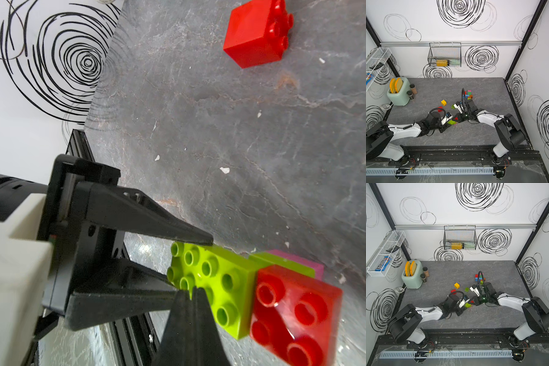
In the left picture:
Input: How far are the fingers' ends from the red square brick @ (296, 313), in cm?
Output: 4.5 centimetres.
Input: If we only count the gripper's forward direction, how far is the pink brick @ (304, 263) from the fingertips, in cm?
Output: 3.0 centimetres.
Input: Before grasping the pink brick @ (304, 263), does the gripper need to go left? Answer yes or no.
Output: No.
